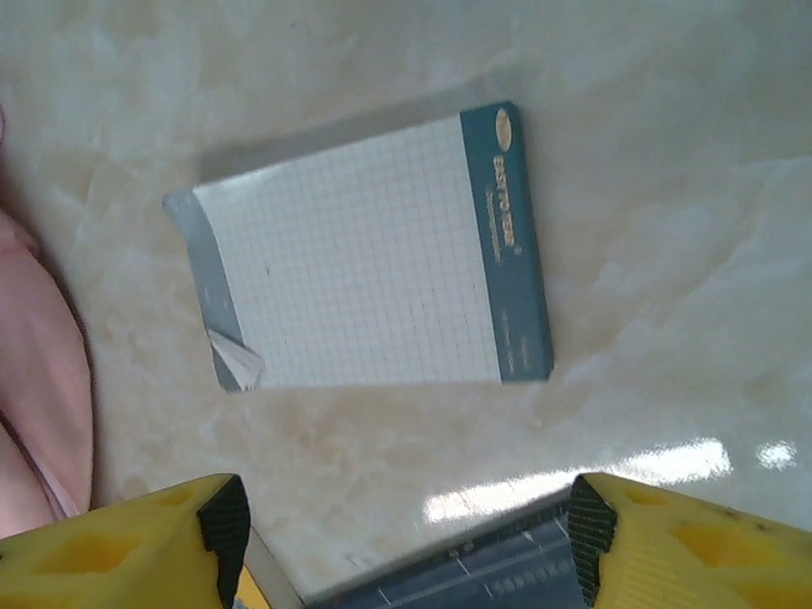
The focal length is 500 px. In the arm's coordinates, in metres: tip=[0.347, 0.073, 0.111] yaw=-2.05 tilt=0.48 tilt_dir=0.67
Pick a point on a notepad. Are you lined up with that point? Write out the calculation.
Notepad: at (367, 260)
Where the gripper would land: (519, 352)
Error right in the image ≈ -0.057 m
Error up in the image ≈ 0.028 m
Image right, in the arm's axes = (cos(yaw), sin(yaw)) = (cos(-2.05), sin(-2.05)) = (-0.461, -0.887)
Image up, in the arm's axes = (-sin(yaw), cos(yaw)) = (0.887, -0.461)
Move = error right × image right + error up × image up = -0.057 × (-0.461, -0.887) + 0.028 × (0.887, -0.461) = (0.051, 0.038) m
Goal = tip + move = (0.347, 0.073) + (0.051, 0.038) = (0.398, 0.111) m
Distance to move = √(0.051² + 0.038²) = 0.064 m
Lined up (within 0.02 m)? 0.064 ≥ 0.02, so no
